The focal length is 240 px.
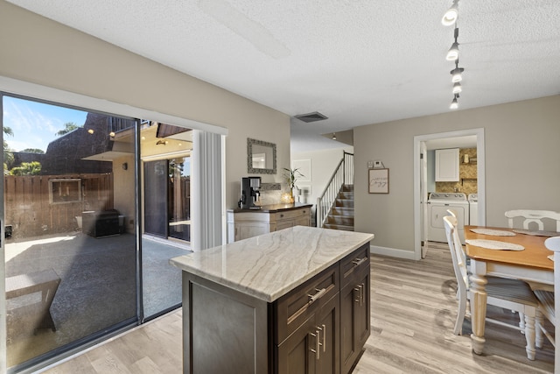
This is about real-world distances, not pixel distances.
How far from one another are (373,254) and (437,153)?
3.51 m

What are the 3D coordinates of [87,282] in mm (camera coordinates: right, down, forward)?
(-1706, 847, 2125)

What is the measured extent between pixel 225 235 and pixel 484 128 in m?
4.27

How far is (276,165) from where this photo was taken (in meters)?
3.91

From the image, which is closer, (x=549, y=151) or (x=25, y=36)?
(x=25, y=36)

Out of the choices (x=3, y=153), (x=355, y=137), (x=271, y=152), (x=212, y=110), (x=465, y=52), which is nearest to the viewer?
(x=3, y=153)

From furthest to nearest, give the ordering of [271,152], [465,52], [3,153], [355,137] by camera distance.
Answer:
[355,137] > [271,152] > [465,52] > [3,153]

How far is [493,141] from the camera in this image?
3.69 metres

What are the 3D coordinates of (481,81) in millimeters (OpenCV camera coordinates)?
(2398, -1259, 2846)

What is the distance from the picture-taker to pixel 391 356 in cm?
189

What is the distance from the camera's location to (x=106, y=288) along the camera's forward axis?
2256mm

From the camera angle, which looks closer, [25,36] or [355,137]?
[25,36]

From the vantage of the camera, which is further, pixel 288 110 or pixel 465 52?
pixel 288 110

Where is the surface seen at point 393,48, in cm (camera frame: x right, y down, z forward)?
(102, -124, 215)

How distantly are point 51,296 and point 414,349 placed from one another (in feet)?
9.67

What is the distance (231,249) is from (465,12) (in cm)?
232

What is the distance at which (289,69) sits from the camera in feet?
8.34

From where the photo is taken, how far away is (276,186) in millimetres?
3865

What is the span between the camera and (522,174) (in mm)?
3467

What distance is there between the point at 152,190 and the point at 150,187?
3.6 inches

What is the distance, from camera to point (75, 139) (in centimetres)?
201

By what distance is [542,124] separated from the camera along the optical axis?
3352 millimetres

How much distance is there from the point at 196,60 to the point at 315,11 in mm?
1260
